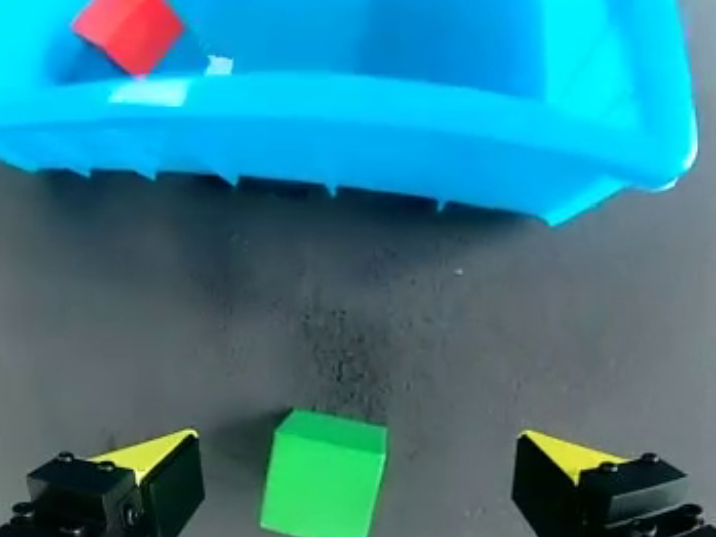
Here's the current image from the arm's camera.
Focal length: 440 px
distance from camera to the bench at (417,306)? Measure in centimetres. 13.3 centimetres
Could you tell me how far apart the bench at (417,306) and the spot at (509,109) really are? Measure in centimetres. 7.6 centimetres
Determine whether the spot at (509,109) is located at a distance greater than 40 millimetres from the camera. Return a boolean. true
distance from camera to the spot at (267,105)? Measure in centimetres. 7.3 centimetres
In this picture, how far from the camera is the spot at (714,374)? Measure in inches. 4.7 inches
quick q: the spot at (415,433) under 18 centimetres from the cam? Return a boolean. true
